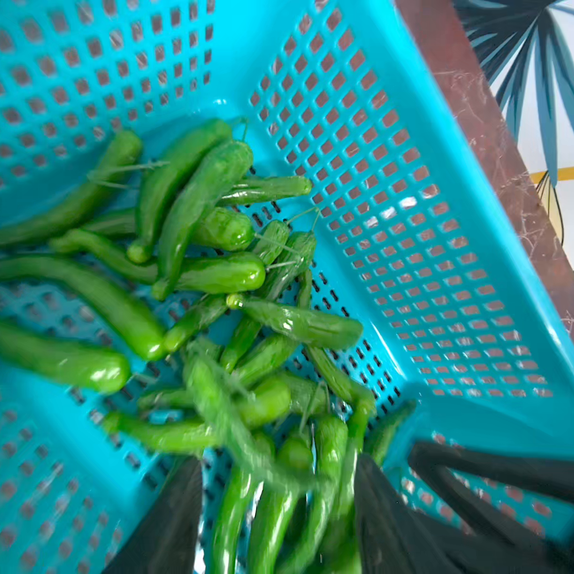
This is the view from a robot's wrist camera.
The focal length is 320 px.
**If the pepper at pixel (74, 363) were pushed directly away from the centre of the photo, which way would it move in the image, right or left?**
left

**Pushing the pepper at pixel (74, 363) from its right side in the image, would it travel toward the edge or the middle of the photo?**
the edge

